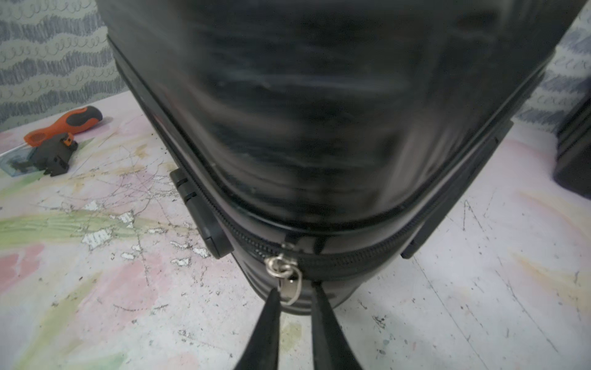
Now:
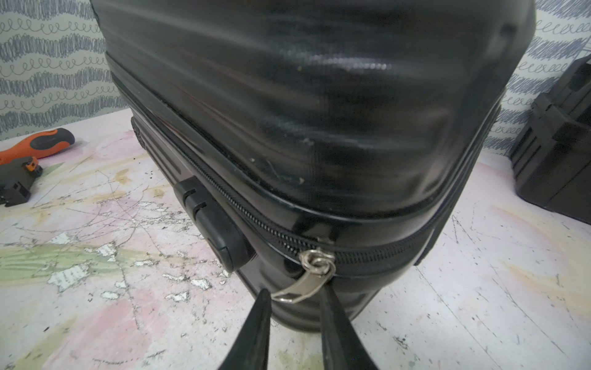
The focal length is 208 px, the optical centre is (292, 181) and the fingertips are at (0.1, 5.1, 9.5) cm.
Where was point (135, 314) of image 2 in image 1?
[146, 273]
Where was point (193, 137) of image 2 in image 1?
[174, 133]
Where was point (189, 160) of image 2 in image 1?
[173, 154]
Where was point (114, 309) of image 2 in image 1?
[130, 267]
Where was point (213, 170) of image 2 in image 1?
[190, 167]
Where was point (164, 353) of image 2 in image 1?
[167, 307]
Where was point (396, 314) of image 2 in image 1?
[380, 295]
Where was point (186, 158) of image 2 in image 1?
[171, 151]
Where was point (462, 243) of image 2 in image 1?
[469, 231]
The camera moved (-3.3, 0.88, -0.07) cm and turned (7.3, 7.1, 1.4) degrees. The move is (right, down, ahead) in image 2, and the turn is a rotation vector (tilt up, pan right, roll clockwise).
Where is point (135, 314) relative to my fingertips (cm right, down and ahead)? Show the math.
Same point in image 1: (146, 273)
Lens distortion: small
With the camera's turn undone = (146, 273) rotated by (-7.3, -7.1, -1.4) degrees = (93, 324)
Shift in x = 93 - 135 = -42 px
Pixels from centre = 93 - 292 = -199 px
Depth = (focal length × move right - pixels from centre × move ahead) / shift = (208 × (-3.3) - (-199) × (-0.07)) / (-42) = (-686.4 - 13.93) / (-42) = -700.33 / (-42) = 16.7 cm
Right of the camera ≈ -12.6 cm
Down from the camera ≈ 10.1 cm
Offset = (right, down, depth) - fingertips = (-12.6, 10.1, 16.7) - (0.1, 5.1, 9.5) = (-12.7, 5.0, 7.2) cm
Between the fingers? no
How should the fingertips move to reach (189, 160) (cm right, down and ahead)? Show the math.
Same point in image 1: (173, 154)
Lens distortion: small
With the camera's turn undone = (173, 154) rotated by (-7.3, -7.1, -1.4) degrees = (137, 183)
Shift in x = 137 - 189 = -52 px
Pixels from centre = 137 - 292 = -155 px
Depth = (focal length × move right - pixels from centre × move ahead) / shift = (208 × (-3.3) - (-155) × (-0.07)) / (-52) = (-686.4 - 10.85) / (-52) = -697.25 / (-52) = 13.4 cm
Right of the camera ≈ -6.7 cm
Down from the camera ≈ -1.2 cm
Offset = (right, down, depth) - fingertips = (-6.7, -1.2, 13.4) - (0.1, 5.1, 9.5) = (-6.8, -6.3, 3.9) cm
Between the fingers? no
